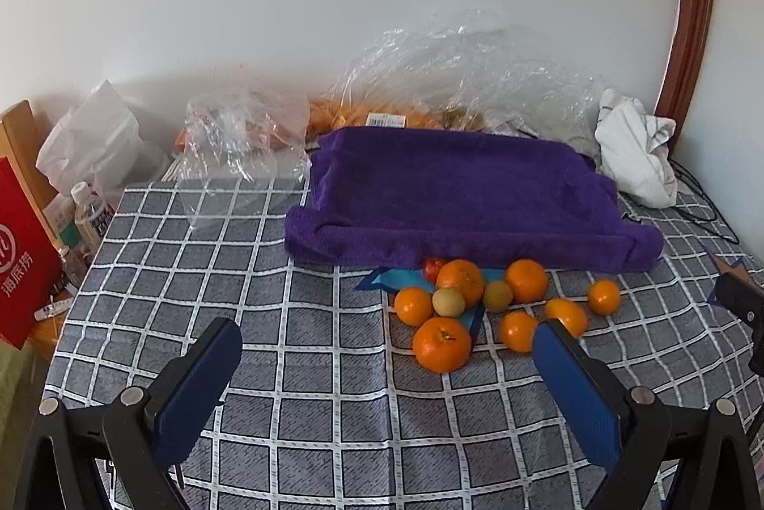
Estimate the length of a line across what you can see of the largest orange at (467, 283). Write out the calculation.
Real size ≈ 4.1 cm
Opposite edges: (441, 267), (483, 292)
Apparent size = sqrt((483 - 441)^2 + (292 - 267)^2) = 49 px
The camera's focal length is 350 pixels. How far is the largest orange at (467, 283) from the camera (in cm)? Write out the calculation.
Distance = focal length * real size / apparent size = 350 * 4.1 / 49 = 29.3 cm
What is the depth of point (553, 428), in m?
0.203
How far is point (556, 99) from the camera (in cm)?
51.3
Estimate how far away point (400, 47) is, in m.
0.476
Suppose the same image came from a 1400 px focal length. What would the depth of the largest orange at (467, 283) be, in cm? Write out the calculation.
Distance = focal length * real size / apparent size = 1400 * 4.1 / 49 = 117.1 cm
